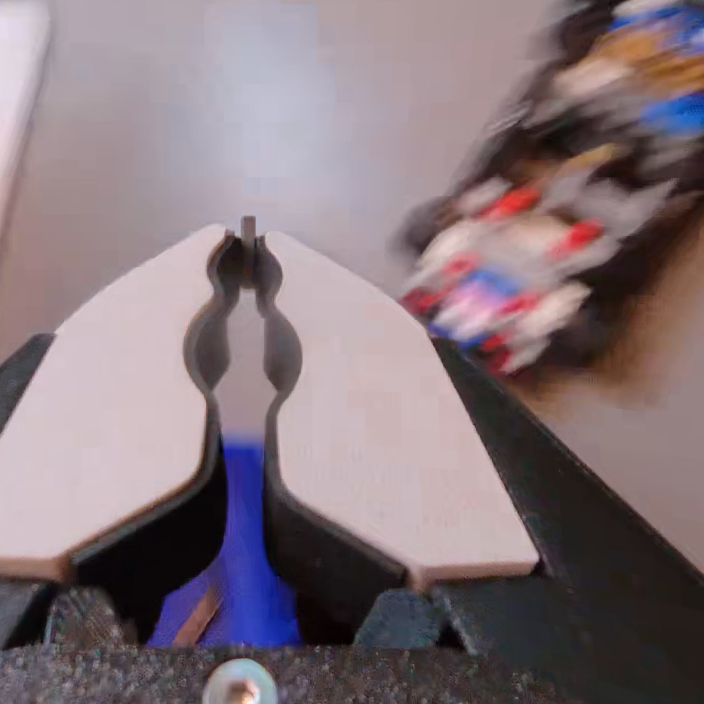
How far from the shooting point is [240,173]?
277 millimetres

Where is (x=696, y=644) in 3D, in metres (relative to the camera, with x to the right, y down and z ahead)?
(0.031, 0.026, 0.067)

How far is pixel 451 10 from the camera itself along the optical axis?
0.847ft

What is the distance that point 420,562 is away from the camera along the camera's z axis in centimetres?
6.9

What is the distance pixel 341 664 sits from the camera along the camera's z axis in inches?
2.18

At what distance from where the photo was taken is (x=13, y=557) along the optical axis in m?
0.061

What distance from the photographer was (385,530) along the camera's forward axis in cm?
7.1

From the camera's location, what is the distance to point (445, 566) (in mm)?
69

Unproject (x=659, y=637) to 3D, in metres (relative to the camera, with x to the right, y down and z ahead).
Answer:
(0.027, 0.026, 0.067)

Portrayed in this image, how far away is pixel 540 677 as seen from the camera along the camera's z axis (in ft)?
0.204

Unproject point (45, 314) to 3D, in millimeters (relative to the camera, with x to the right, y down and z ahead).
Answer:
(-166, -21, 299)

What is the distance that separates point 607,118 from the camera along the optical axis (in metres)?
0.216
